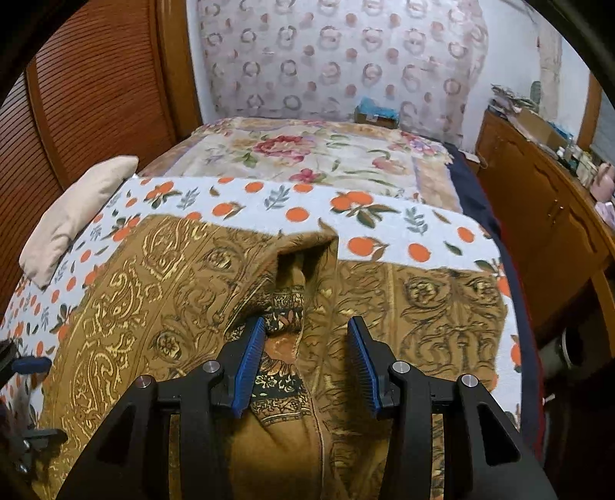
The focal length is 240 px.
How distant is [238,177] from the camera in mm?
720

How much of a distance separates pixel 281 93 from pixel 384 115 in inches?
31.96

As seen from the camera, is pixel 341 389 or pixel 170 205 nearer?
pixel 341 389

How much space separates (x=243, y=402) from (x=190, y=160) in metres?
0.98

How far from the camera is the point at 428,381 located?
0.07 m

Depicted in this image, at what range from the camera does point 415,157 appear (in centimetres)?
85.2

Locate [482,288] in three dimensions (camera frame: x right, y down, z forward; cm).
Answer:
(13.3, 1.8, 14.4)

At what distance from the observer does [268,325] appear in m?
0.11

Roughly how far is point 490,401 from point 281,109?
2.06 meters

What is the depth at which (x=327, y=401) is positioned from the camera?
10.4 centimetres

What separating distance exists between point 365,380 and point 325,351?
4.4 centimetres

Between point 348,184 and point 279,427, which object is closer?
point 279,427

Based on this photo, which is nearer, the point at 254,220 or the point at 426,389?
the point at 426,389

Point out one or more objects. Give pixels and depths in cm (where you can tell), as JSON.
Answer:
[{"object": "floral blanket", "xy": [307, 157], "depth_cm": 80.8}, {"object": "cloth", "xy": [307, 254]}, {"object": "wooden cabinet", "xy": [545, 214]}]

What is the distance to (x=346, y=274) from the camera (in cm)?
15.6

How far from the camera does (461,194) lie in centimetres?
68.8

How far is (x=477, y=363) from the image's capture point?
0.361 ft

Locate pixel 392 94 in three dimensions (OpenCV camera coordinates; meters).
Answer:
(0.635, -1.246, 1.360)
